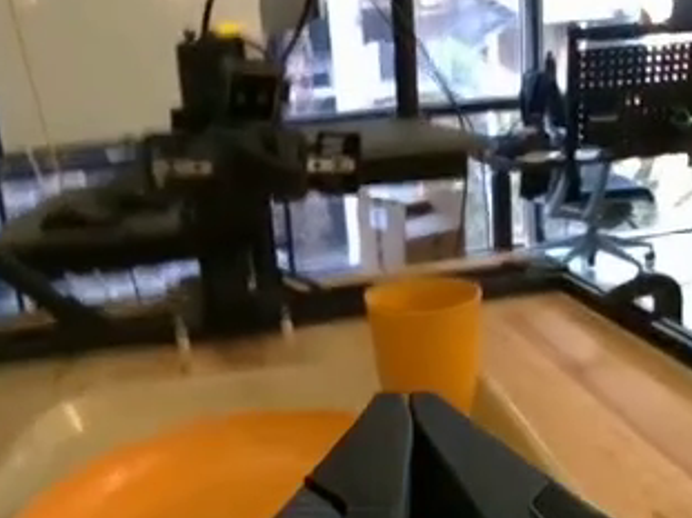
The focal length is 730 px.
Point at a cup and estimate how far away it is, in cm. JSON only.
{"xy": [443, 336], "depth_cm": 47.6}
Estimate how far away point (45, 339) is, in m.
0.75
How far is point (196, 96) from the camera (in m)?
0.62
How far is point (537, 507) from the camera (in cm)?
6.9
